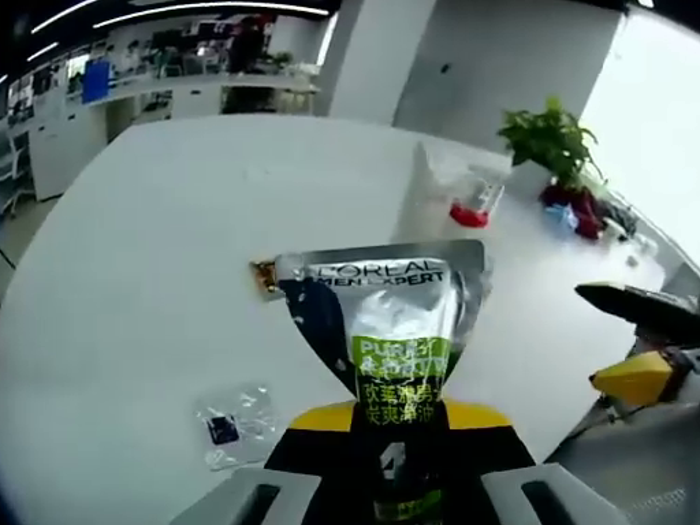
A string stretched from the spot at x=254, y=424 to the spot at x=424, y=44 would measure 3.80 metres.
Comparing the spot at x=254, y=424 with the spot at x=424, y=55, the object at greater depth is the spot at x=424, y=55.
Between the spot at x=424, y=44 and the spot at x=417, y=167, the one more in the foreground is the spot at x=417, y=167.
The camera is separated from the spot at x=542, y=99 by 1.75 metres.
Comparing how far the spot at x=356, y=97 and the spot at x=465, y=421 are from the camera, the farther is the spot at x=356, y=97.
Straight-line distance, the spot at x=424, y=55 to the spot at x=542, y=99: 1.60 metres.
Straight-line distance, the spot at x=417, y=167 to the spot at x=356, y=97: 2.67 metres.
